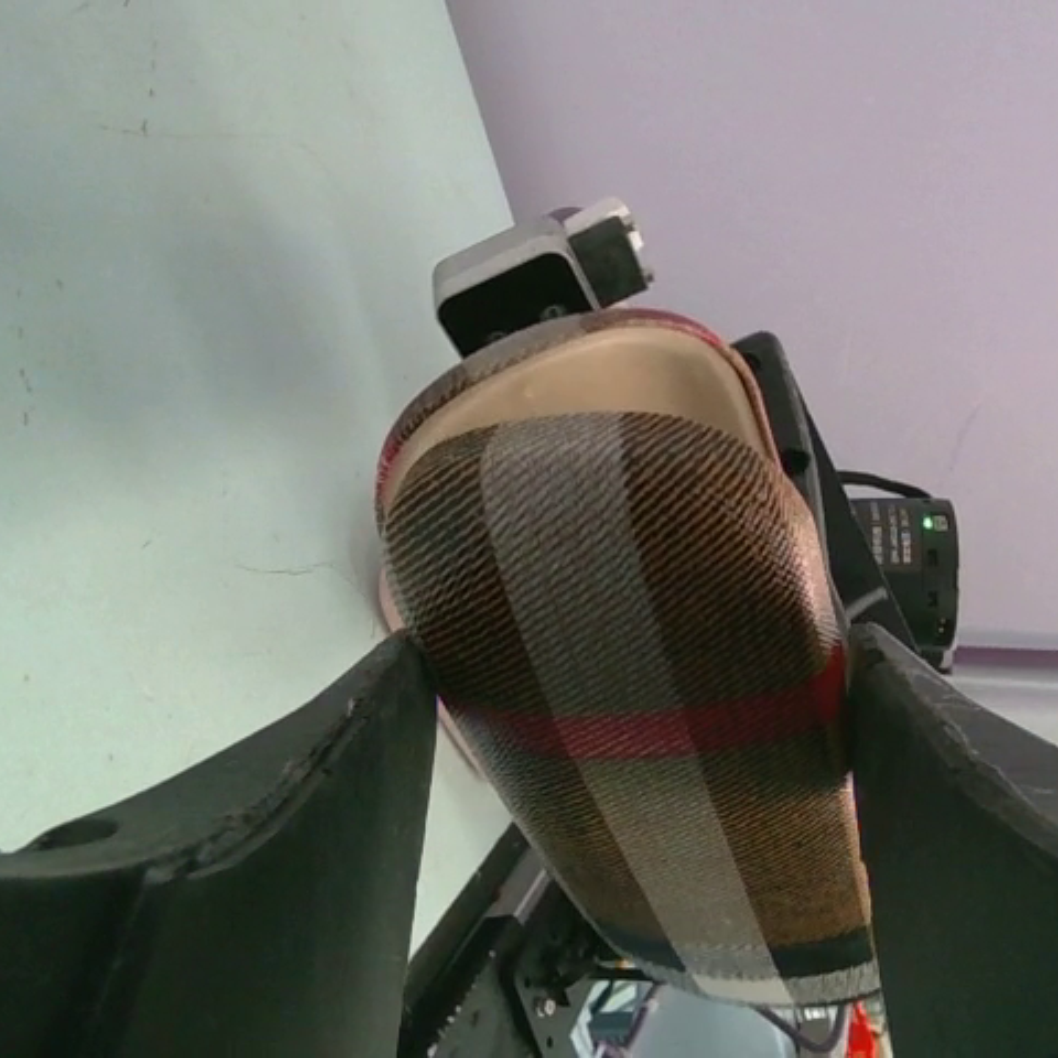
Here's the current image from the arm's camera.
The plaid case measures 5 centimeters across.
